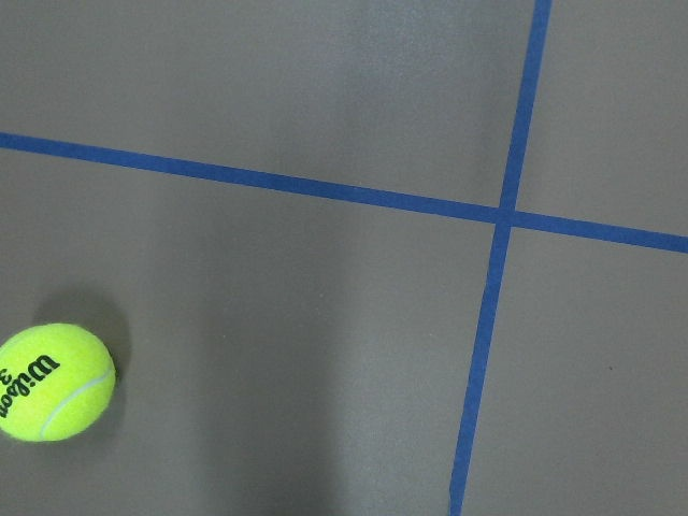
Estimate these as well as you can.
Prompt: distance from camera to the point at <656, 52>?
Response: Looks like 305 millimetres.

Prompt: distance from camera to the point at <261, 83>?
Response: Looks like 319 millimetres.

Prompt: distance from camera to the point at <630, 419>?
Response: Looks like 317 millimetres.

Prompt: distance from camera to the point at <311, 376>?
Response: Looks like 326 millimetres.

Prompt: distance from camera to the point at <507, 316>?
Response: Looks like 318 millimetres.

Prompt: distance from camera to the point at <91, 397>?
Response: Looks like 285 millimetres.

